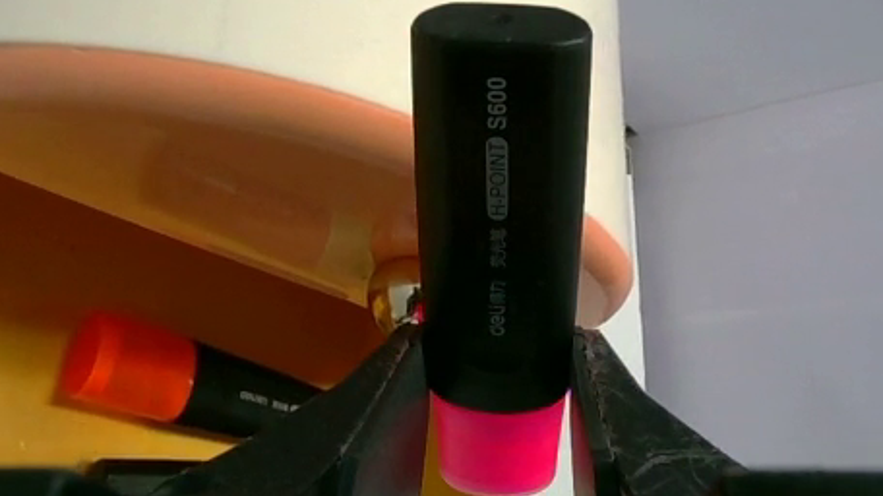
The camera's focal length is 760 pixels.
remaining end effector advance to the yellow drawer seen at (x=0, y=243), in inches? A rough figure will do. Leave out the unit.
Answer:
2
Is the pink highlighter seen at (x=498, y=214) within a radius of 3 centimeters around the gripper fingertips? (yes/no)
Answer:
No
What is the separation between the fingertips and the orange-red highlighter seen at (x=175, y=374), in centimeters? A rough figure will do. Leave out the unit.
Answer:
14
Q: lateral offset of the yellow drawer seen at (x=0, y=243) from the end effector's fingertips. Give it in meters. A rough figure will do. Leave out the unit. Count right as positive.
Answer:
-0.14
